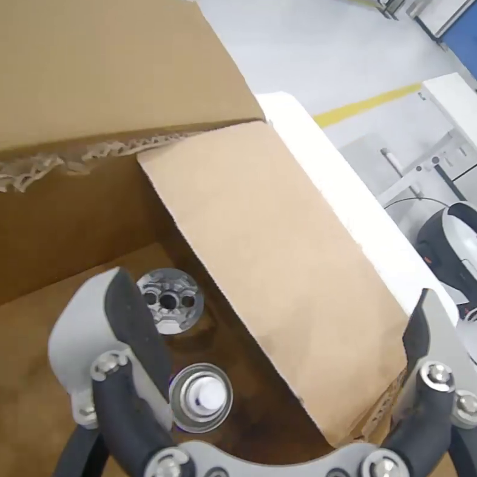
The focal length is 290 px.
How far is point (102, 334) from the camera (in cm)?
7.7
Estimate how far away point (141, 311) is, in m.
0.104
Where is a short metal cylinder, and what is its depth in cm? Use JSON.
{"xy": [201, 390], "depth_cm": 17.7}
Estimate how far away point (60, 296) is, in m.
0.250
